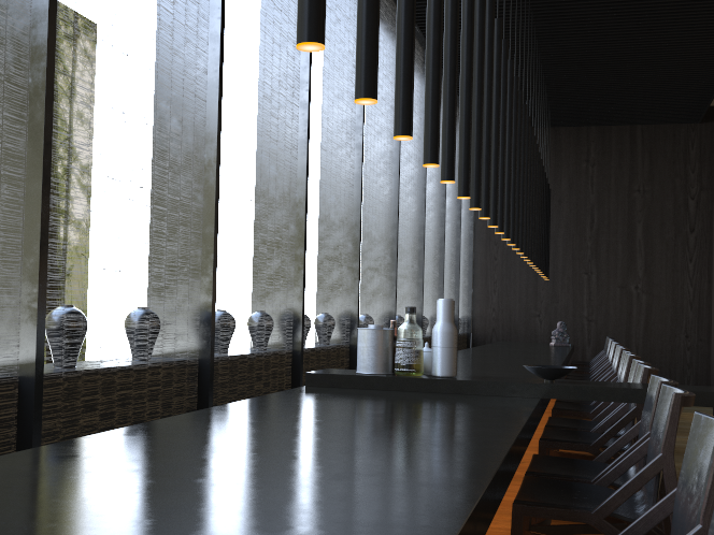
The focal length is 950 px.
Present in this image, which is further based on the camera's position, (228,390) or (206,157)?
(228,390)

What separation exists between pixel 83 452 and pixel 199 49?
2907mm

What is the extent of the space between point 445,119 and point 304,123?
222cm

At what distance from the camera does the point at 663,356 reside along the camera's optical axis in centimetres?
1406

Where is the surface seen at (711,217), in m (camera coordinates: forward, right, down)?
(14.01, 5.08, -0.71)

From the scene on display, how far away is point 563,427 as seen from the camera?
4972 mm

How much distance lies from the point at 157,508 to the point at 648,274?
13.4 meters

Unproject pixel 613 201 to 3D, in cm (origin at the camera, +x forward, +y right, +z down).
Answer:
(1434, 378, -97)

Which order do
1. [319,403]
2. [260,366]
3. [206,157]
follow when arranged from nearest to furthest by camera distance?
[319,403] → [206,157] → [260,366]

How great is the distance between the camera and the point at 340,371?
440cm

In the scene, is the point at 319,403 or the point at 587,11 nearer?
the point at 319,403

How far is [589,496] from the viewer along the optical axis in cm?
313

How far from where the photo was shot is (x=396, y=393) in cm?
397

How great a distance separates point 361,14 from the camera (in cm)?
247

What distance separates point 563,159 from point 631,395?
36.2ft

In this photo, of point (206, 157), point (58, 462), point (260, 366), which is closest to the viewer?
point (58, 462)

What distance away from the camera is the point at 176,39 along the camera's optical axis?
4619 mm

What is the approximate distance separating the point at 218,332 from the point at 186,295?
2.26 ft

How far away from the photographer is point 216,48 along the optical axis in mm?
4566

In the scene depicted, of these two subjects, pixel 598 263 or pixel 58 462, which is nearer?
pixel 58 462

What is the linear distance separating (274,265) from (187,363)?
5.64 feet

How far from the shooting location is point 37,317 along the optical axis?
3044 mm

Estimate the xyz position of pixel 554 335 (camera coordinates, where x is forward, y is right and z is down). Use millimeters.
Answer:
(12157, 2481, 864)
